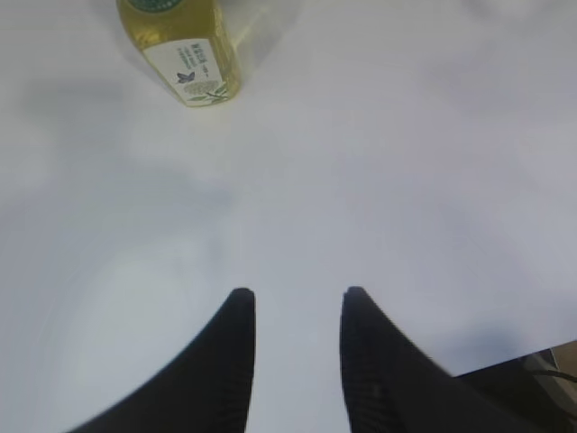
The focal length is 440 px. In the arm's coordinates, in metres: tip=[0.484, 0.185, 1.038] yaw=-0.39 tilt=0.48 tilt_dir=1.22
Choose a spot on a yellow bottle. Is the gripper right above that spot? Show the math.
Yellow bottle: at (185, 50)
Going straight down, the gripper lands at: (299, 274)
Error right in the image ≈ -0.078 m
Error up in the image ≈ 0.154 m
Image right, in the arm's axes = (cos(yaw), sin(yaw)) = (cos(-0.39), sin(-0.39)) = (0.925, -0.380)
Image up, in the arm's axes = (-sin(yaw), cos(yaw)) = (0.380, 0.925)
Move = error right * image right + error up * image up = -0.078 * (0.925, -0.380) + 0.154 * (0.380, 0.925) = (-0.014, 0.172) m
Goal = tip + move = (0.484, 0.185) + (-0.014, 0.172) = (0.470, 0.357) m
Length of the move = sqrt((-0.014)^2 + 0.172^2) = 0.173 m
Lined up (within 0.02 m)? 0.173 >= 0.02, so no
